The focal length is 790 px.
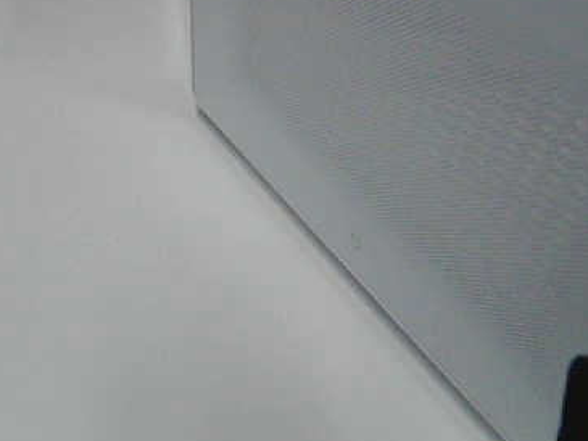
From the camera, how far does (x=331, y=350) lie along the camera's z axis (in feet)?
1.380

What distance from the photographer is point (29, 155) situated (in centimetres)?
49.8

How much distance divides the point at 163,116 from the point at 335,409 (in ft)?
0.778

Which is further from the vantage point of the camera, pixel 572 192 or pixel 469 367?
pixel 469 367

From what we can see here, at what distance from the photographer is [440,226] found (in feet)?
1.176

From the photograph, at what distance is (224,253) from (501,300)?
171mm

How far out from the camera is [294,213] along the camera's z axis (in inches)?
18.94

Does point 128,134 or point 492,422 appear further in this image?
point 128,134

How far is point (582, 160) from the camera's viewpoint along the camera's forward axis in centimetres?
27.6

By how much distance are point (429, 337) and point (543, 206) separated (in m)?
0.129

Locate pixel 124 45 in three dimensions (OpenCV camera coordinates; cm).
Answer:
(-12.5, -12.9, 57.9)

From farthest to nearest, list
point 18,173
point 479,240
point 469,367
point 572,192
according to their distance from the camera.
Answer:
point 18,173
point 469,367
point 479,240
point 572,192

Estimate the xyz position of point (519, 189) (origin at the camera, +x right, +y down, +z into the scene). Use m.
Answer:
(0.085, -0.012, 0.306)

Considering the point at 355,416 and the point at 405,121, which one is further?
the point at 355,416

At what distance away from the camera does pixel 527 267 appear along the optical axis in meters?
0.322

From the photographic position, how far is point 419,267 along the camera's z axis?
386mm

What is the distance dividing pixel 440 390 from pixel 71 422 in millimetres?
184

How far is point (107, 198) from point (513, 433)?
26.2cm

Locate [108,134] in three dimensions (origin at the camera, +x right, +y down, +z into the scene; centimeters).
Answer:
(-12.2, -5.7, 51.6)

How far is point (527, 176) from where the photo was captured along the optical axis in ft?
0.985

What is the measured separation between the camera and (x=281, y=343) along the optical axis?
0.420m

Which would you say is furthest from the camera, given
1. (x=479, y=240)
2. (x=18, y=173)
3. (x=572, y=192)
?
(x=18, y=173)

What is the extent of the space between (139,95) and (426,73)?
0.274 m
